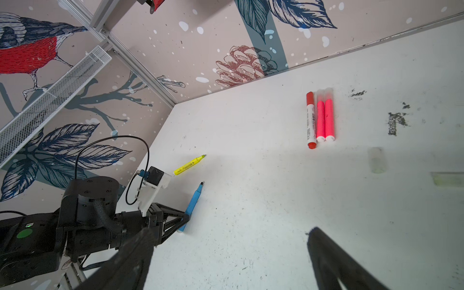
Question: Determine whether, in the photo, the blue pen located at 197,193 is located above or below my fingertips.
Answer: The blue pen located at 197,193 appears above the fingertips in the photo.

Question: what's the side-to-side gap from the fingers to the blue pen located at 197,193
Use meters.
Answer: Taken left-right from the claw, the blue pen located at 197,193 is located 0.086 m to the left.

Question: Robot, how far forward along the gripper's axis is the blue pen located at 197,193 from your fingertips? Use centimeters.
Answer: The approach-axis offset between the TCP and the blue pen located at 197,193 is 26.7 cm.

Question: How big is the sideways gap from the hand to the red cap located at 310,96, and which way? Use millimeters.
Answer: To line the gripper up with the red cap located at 310,96, it needs to move 192 mm to the right.

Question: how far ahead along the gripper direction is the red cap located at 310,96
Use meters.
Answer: The fingertips would come level with the red cap located at 310,96 after a forward move of 0.330 m.

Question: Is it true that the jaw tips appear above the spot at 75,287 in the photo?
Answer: Yes.

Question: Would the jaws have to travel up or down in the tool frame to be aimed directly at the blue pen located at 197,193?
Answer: For pointing at the blue pen located at 197,193, the required vertical shift in the end effector's frame is down.

